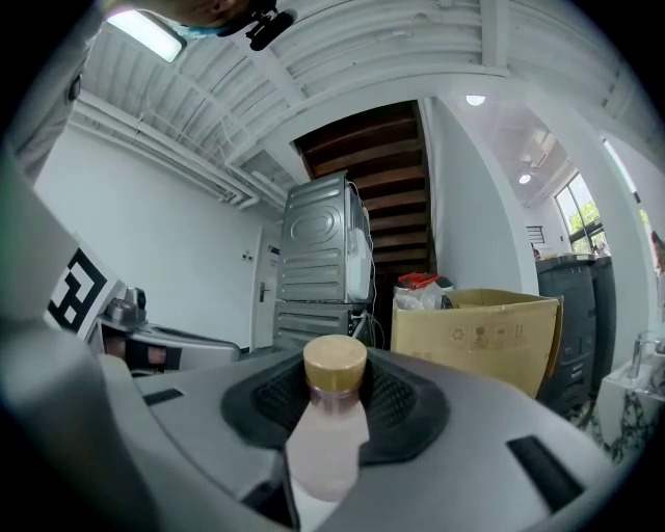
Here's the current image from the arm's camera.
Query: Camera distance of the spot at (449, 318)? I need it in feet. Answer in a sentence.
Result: The camera is 1.1 feet from the spot at (449, 318).
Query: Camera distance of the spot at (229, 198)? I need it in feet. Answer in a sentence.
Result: The camera is 6.3 feet from the spot at (229, 198).
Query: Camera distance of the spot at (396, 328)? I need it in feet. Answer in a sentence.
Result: The camera is 1.4 feet from the spot at (396, 328).
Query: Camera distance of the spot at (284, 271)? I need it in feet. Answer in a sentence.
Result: The camera is 3.2 feet from the spot at (284, 271).
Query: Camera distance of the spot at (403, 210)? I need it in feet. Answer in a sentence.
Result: The camera is 5.7 feet from the spot at (403, 210).
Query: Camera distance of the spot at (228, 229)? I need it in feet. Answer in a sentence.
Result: The camera is 6.6 feet from the spot at (228, 229).
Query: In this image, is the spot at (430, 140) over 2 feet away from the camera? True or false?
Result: True.
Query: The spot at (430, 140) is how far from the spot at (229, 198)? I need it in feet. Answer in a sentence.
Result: I'd say 8.8 feet.
